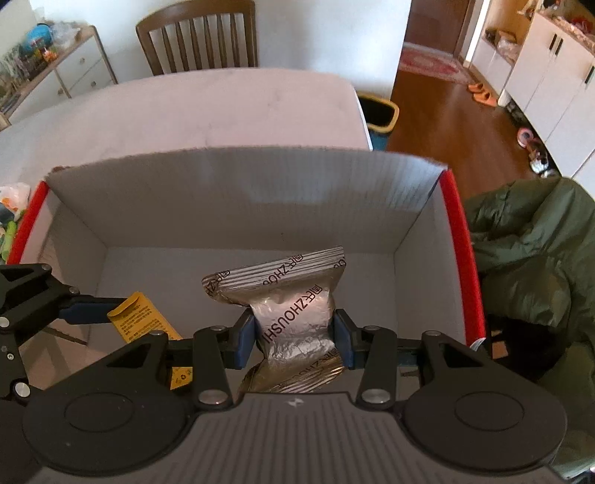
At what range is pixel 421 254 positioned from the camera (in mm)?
163

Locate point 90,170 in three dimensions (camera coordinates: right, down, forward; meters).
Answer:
(-0.137, -0.052, 0.144)

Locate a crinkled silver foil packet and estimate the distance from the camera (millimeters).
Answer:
(293, 301), 137 millimeters

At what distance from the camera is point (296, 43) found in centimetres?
87.8

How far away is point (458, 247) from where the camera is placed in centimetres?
11.8

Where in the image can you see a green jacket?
(528, 253)

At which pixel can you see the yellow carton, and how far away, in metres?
[144,319], 0.155 metres

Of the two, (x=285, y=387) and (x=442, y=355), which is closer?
(x=442, y=355)

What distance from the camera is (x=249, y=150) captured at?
0.139m

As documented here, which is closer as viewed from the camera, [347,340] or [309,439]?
[309,439]

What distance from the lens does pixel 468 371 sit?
59mm

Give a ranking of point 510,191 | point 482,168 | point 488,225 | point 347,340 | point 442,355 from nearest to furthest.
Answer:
point 442,355
point 347,340
point 510,191
point 488,225
point 482,168

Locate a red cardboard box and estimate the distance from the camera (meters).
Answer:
[456, 231], 0.121 meters

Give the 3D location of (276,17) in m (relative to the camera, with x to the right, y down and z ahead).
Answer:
(-0.068, -0.867, 0.772)

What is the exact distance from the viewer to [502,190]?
1.307 feet

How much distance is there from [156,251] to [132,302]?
0.082 m

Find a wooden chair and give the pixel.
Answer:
(195,8)

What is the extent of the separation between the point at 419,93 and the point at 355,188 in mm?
1972

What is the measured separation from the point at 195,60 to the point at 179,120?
814 millimetres

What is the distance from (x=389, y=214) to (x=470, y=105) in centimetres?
215.4

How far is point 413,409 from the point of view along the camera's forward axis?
0.049 meters

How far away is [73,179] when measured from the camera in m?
0.147
